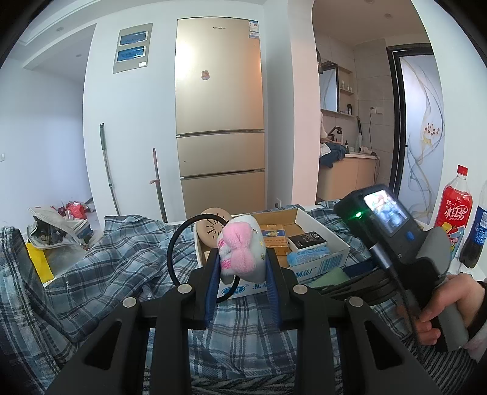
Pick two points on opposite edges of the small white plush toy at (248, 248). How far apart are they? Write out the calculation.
Physical span ≈ 2.9 cm
Edge pixels: (219, 252), (265, 247)
Span in pixels = √((265 - 219)² + (252 - 247)²) = 46 px
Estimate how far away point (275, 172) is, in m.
1.574
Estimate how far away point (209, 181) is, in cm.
108.4
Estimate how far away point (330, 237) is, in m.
0.320
